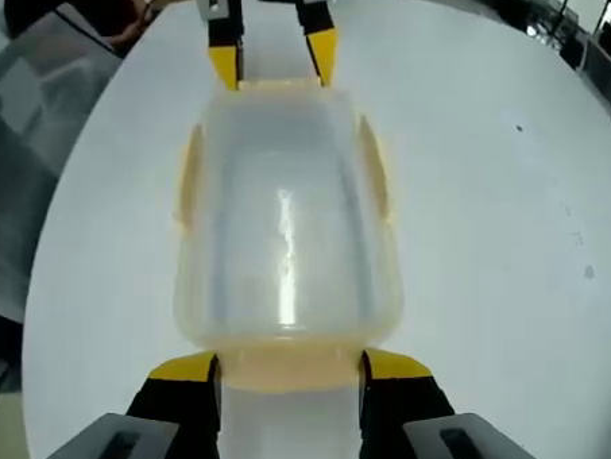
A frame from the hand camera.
Figure out whether pixel x=395, y=367 or pixel x=270, y=440 is nearer the camera.
(A) pixel x=395, y=367
(B) pixel x=270, y=440

A

how far apart pixel x=58, y=189 and pixel x=529, y=150
(A) 2.513 meters
(B) 5.232 meters
(C) 0.580 meters
(D) 1.207 meters

C

In three-dimensional space, how far apart are pixel x=270, y=440 and pixel x=502, y=301?
(A) 0.210 meters
(B) 0.097 meters

A

What's the distance to pixel x=491, y=188 from the camera position?
(A) 1.113 meters
(B) 0.116 meters
(C) 0.524 meters
(D) 0.246 meters

D

Work out how far pixel x=91, y=261 is from pixel x=491, y=188.
(A) 0.225 meters
(B) 0.390 meters
(C) 0.130 meters

B

Range to pixel x=529, y=150?
(A) 0.279 meters
(B) 0.194 meters

A

Can you tell how far pixel x=502, y=301 is from the camera?
(A) 0.197 meters
(B) 0.292 meters
(C) 0.644 meters
(D) 0.433 meters

A

